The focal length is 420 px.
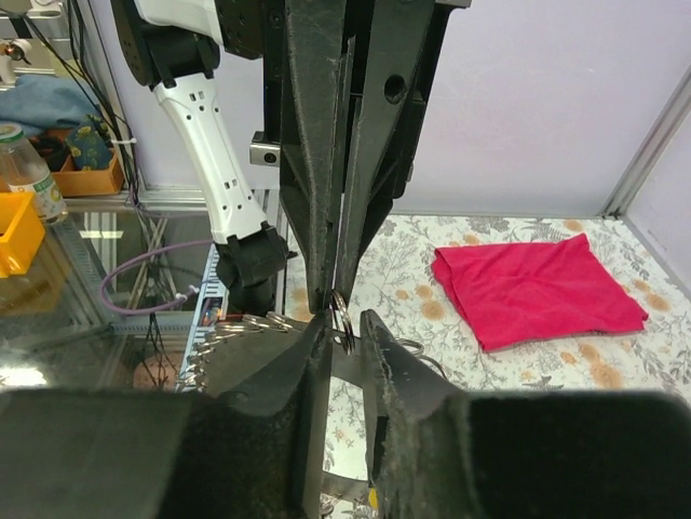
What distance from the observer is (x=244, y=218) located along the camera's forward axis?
0.527 m

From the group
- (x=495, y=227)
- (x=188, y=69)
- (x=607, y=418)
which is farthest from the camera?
(x=495, y=227)

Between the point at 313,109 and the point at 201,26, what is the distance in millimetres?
275

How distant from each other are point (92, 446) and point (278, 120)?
0.614 feet

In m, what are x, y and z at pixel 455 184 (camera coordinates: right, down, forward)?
(0.222, -0.168, 0.887)

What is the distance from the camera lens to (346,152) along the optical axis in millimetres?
152

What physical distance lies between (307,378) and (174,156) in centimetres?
81.7

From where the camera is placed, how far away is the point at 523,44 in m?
0.699

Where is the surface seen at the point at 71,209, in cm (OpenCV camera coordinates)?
(-51.3, -10.2, 77.4)

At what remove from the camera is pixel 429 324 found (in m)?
0.649

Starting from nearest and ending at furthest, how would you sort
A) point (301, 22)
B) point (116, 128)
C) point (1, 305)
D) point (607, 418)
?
point (607, 418), point (301, 22), point (1, 305), point (116, 128)

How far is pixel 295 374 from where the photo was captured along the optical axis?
87mm

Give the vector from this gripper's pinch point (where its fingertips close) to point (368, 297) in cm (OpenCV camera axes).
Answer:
(3.2, 3.5, 52.7)

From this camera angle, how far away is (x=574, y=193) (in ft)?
3.019

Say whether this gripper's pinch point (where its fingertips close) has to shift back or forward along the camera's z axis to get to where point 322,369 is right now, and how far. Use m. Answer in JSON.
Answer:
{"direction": "back", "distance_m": 0.050}

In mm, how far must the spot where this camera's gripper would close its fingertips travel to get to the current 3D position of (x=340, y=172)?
51

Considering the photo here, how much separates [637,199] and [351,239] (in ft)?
3.196

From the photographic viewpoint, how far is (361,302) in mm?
671

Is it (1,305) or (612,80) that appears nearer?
(1,305)

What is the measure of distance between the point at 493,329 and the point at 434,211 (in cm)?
34.9

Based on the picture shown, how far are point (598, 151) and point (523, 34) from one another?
1.027 feet

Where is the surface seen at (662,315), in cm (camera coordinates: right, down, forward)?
(52.6, 8.5, 70.2)

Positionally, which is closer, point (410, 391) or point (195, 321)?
point (410, 391)

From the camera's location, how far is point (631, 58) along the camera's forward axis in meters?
0.723

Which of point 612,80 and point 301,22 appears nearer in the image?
point 301,22

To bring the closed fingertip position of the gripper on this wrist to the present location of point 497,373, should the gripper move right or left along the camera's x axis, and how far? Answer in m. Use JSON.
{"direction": "right", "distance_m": 0.210}

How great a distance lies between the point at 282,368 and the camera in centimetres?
9.2
